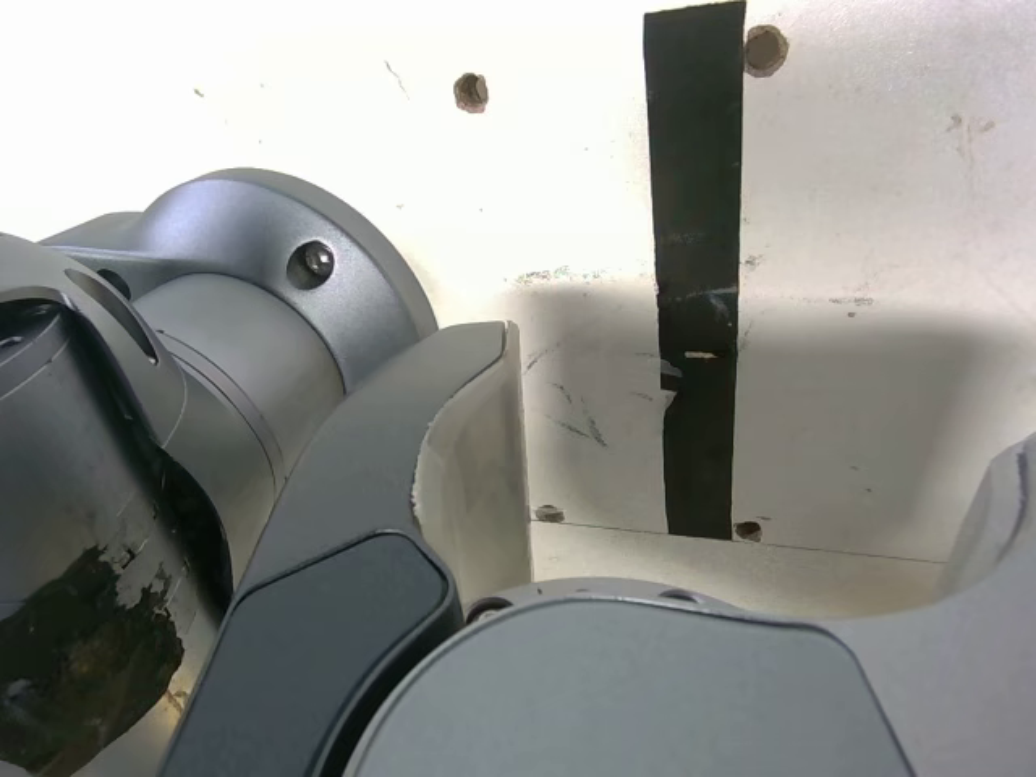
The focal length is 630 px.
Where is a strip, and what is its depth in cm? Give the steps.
Location: (696, 274)
Edge pixels: (654, 268), (738, 270)
Apparent size = sqrt((738 - 654)^2 + (270 - 268)^2) = 84 px
Physical size ≈ 2.0 cm
Distance = focal length * physical size / apparent size = 630 * 2.0 / 84 = 15.0 cm
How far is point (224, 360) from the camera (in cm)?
15.4
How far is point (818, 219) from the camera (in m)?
0.144
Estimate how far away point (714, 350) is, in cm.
16.9
